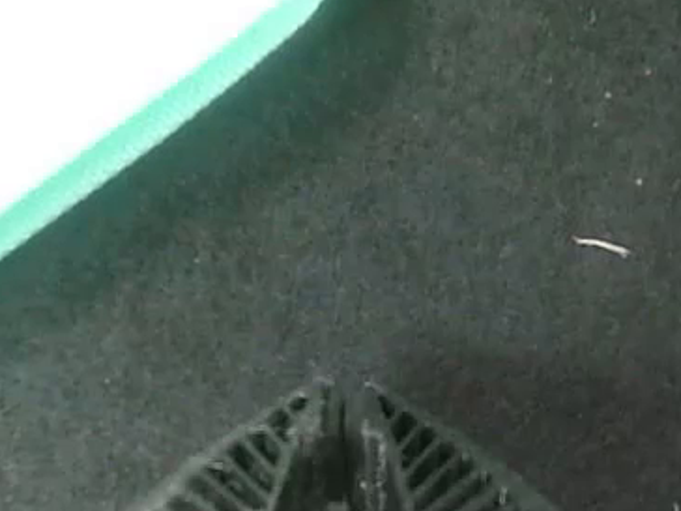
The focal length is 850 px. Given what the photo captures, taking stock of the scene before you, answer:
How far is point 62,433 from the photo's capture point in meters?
0.15

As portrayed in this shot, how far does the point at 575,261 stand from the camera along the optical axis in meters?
0.14

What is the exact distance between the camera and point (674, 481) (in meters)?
0.13

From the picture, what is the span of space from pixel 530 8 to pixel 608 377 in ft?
0.21

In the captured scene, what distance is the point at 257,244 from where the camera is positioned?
0.485ft

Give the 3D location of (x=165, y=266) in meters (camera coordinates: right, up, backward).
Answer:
(-0.030, -0.002, -0.149)

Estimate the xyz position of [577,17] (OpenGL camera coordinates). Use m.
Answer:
(0.041, 0.041, -0.145)

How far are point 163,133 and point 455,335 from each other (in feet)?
0.20

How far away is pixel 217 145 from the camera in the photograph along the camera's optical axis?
0.495ft

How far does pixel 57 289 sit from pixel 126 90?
36 millimetres

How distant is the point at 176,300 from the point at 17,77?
0.05 meters

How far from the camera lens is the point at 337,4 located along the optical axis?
5.96 inches

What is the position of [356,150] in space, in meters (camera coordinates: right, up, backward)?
(0.003, 0.018, -0.148)

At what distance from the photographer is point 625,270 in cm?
13.9

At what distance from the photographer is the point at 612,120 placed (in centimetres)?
14.2

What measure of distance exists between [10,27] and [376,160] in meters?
0.07

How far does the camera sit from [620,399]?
0.14 m

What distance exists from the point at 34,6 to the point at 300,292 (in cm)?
7.0
